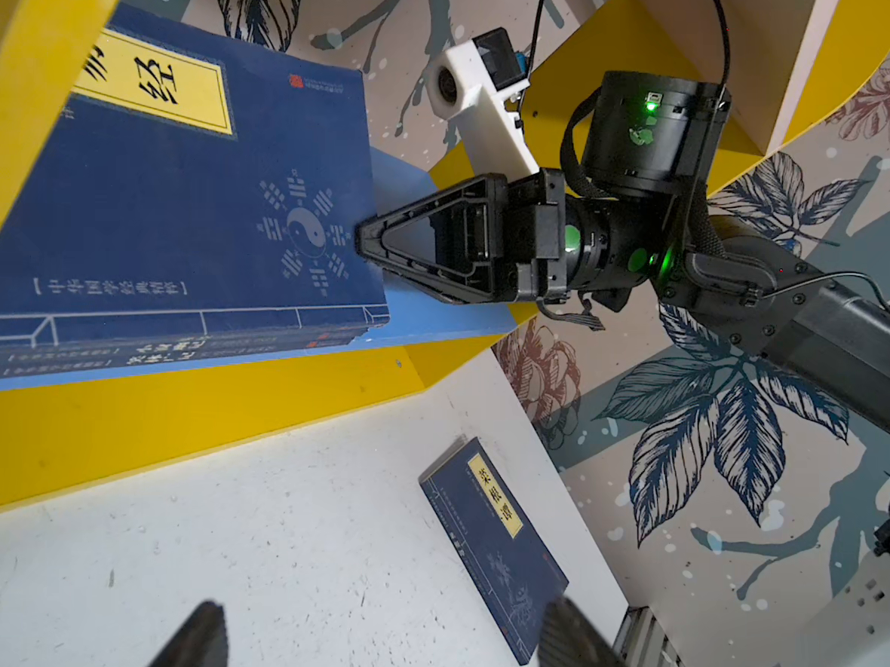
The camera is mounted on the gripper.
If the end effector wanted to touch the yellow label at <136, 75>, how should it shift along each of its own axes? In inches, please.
left: 3.6, up: 3.2, forward: 6.2
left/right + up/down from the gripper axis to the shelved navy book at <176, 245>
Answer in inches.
left: 2.9, up: 1.1
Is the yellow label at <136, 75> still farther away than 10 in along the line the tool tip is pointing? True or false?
false
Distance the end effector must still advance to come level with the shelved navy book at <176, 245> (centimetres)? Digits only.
12.3
